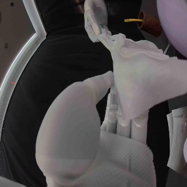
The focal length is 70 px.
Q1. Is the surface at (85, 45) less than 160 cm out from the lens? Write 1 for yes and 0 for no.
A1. 1

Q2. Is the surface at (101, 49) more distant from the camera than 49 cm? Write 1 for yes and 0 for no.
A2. 1

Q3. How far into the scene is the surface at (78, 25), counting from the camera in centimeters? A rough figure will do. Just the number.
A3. 105

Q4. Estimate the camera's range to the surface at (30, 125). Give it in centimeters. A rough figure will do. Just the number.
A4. 52

